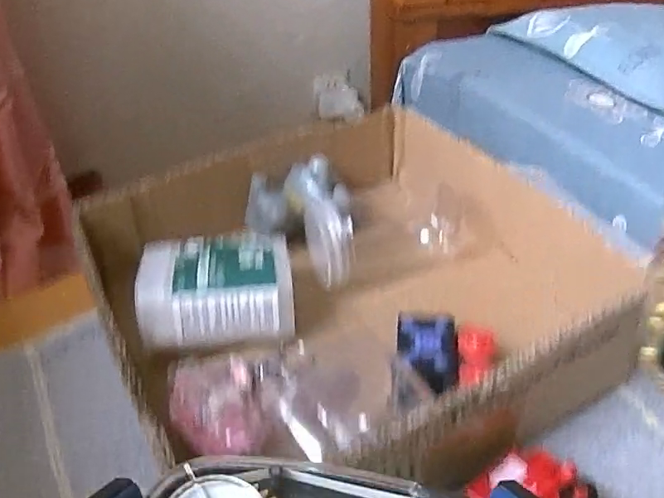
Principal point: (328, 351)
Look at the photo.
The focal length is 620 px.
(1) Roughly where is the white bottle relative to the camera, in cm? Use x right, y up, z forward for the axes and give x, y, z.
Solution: (-5.2, 2.3, 31.6)
